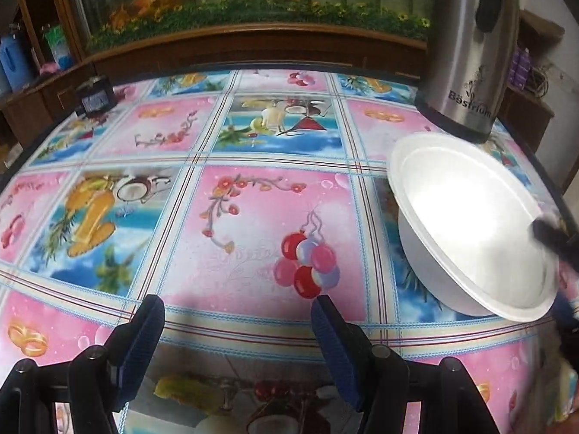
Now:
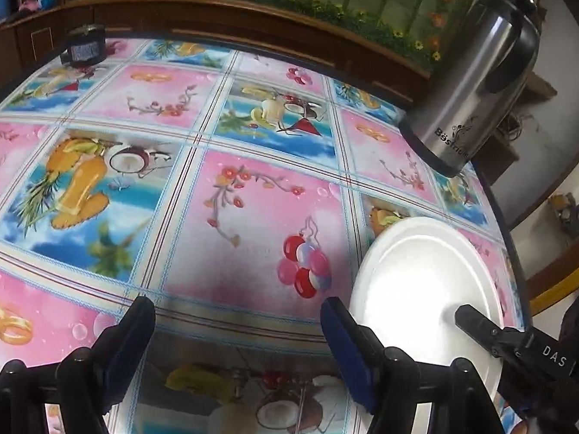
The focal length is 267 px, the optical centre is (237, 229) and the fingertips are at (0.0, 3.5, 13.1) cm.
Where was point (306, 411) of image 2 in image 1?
[309, 428]
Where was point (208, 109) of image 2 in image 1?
[207, 129]
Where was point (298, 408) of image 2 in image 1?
[298, 424]
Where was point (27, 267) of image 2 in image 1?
[47, 291]
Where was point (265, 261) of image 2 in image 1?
[261, 264]
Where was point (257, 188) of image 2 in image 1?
[254, 192]
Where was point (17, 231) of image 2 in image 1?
[40, 262]
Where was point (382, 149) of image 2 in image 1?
[396, 129]
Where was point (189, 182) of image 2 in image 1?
[187, 199]
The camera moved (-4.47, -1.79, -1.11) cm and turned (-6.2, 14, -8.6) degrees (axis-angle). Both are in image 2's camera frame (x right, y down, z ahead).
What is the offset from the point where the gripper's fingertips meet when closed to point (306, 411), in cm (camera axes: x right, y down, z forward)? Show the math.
Same point in image 1: (309, 428)
Lens distortion: too large to triangulate
Depth ≈ 12.2 cm
Right of the camera ≈ 3.9 cm
Down from the camera ≈ 10.4 cm
From the fingertips = (right, down, depth) − fingertips = (3.9, 10.4, 12.2) − (0.0, 3.5, 13.1) = (3.9, 6.9, -0.9) cm
Between the fingers? no
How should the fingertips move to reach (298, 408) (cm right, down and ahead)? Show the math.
Same point in image 1: (298, 424)
Lens distortion: noticeable, but triangulation still works here
Without the rotation = (298, 424) rotated by (6.2, -14, 8.6) degrees = (205, 382)
Disparity in x = 205 − 298 = -93 px
Pixels from centre = 205 − 237 = -32 px
Depth = (focal length × move right − pixels from centre × move ahead) / disparity = (267 × (-4.47) − (-32) × (-1.11)) / (-93) = (-1193.49 − 35.52) / (-93) = -1229.01 / (-93) = 13.2 cm
Right of the camera ≈ 3.7 cm
Down from the camera ≈ 10.8 cm
From the fingertips = (right, down, depth) − fingertips = (3.7, 10.8, 13.2) − (0.0, 3.5, 13.1) = (3.7, 7.3, 0.1) cm
Between the fingers? no
